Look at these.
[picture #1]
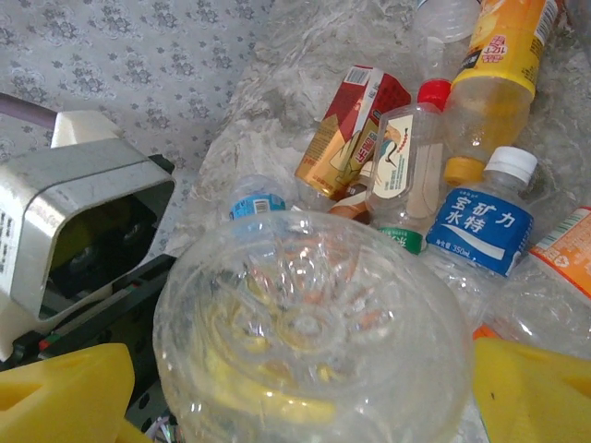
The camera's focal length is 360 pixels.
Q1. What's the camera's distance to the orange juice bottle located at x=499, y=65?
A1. 27.3 centimetres.

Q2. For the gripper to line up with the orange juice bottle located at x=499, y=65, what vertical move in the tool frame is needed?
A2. Up 6.4 centimetres.

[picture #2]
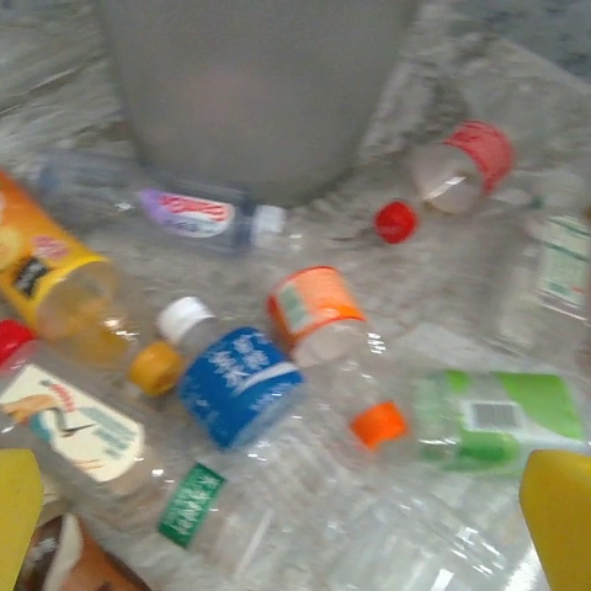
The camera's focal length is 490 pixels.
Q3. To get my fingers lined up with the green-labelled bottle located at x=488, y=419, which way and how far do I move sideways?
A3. Right 11.5 centimetres.

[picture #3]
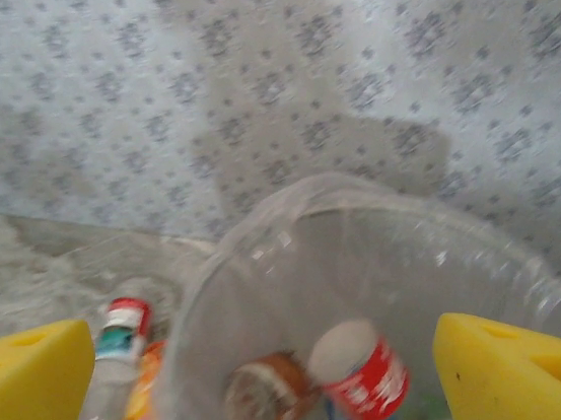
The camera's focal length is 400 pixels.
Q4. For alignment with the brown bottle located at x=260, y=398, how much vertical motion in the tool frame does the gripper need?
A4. Down 21.3 centimetres.

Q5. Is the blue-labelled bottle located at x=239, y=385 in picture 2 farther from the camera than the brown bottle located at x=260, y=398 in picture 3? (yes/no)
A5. No.

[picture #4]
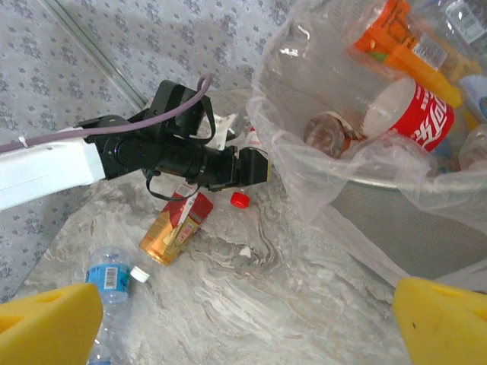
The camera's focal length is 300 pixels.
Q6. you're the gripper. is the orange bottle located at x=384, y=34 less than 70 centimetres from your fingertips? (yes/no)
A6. Yes.

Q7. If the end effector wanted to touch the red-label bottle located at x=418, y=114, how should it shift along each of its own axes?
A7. Right 14.6 centimetres, up 1.8 centimetres, forward 17.8 centimetres.

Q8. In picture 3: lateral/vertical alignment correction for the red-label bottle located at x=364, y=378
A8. Right 7.6 centimetres, down 17.5 centimetres.

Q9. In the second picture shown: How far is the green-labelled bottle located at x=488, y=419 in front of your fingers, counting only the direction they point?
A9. 14.1 centimetres.

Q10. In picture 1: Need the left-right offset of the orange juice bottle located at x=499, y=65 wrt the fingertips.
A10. Right 15.5 centimetres.

